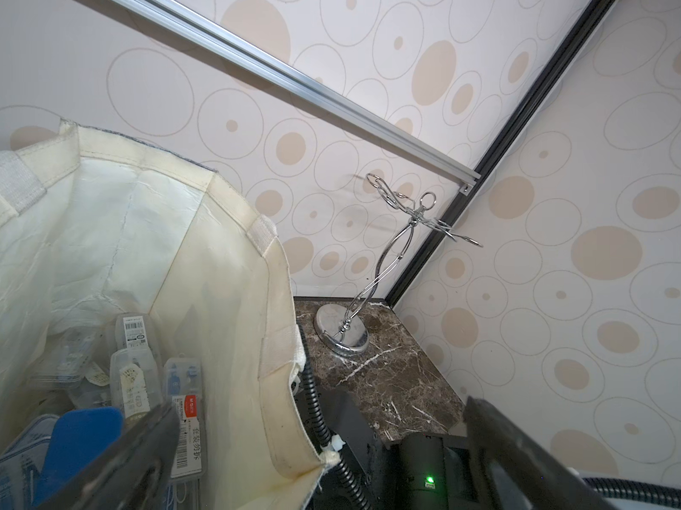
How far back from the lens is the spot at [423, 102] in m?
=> 0.602 m.
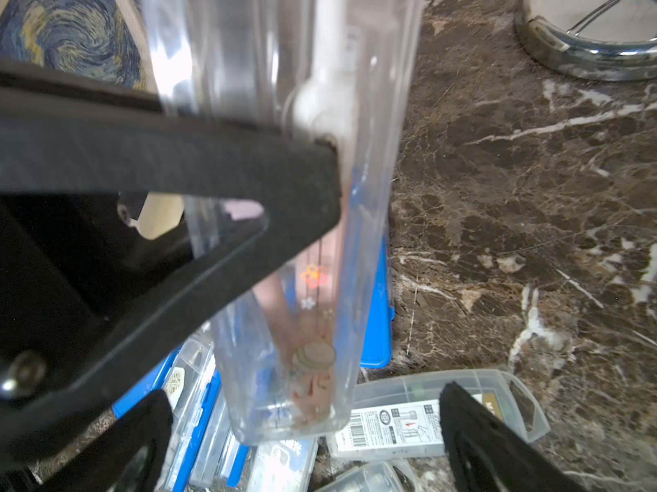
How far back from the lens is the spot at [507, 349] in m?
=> 0.202 m.
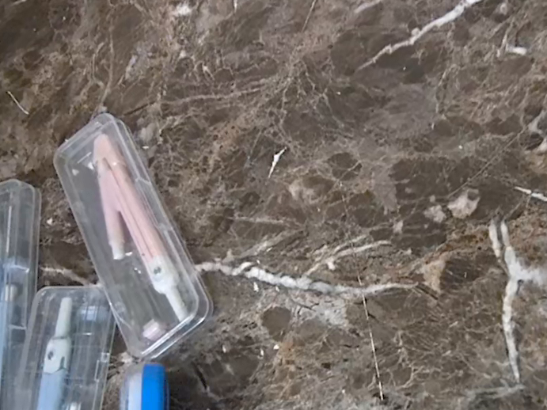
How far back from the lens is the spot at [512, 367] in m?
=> 0.216 m.
